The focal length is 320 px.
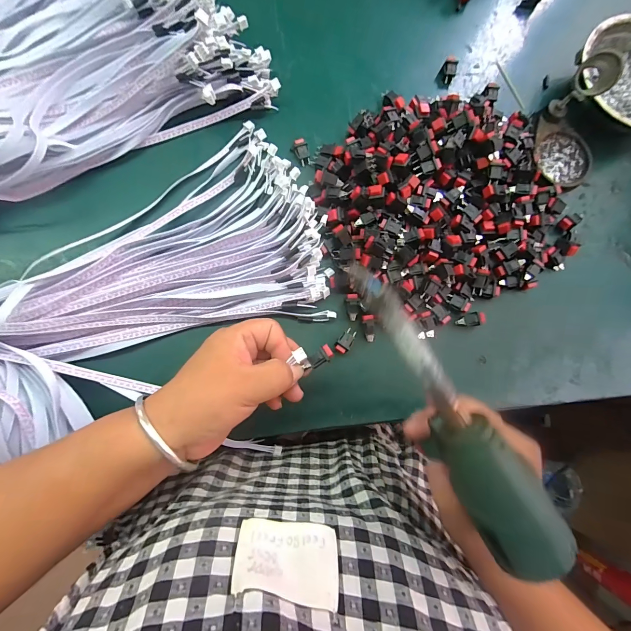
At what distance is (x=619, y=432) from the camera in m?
0.775

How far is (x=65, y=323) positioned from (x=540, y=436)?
1102 mm

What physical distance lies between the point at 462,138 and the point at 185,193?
0.274m

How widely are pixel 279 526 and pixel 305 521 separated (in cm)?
1.7

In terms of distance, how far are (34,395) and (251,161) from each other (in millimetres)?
272

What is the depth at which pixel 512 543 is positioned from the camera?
16.4 cm

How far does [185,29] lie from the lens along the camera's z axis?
0.277m

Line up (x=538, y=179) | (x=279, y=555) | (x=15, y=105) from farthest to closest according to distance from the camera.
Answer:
(x=538, y=179)
(x=15, y=105)
(x=279, y=555)

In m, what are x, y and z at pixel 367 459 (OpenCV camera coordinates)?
(0.052, 0.143, 0.320)

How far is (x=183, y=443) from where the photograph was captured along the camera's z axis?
198 millimetres

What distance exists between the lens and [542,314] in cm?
32.7

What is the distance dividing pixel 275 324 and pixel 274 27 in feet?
1.078

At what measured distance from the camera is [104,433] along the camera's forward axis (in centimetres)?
19.8

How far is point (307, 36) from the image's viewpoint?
13.75 inches

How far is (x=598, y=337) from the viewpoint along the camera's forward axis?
326 mm

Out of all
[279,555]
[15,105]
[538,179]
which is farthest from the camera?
[538,179]

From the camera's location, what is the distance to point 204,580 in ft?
0.551

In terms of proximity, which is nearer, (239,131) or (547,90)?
(239,131)

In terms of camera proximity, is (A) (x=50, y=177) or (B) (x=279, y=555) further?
(A) (x=50, y=177)

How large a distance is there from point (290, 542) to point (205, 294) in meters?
0.201

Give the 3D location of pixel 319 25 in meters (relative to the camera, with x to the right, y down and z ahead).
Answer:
(0.004, -0.317, 0.352)

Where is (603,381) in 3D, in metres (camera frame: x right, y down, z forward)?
(0.285, 0.065, 0.319)

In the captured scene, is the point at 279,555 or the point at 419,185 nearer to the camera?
the point at 279,555
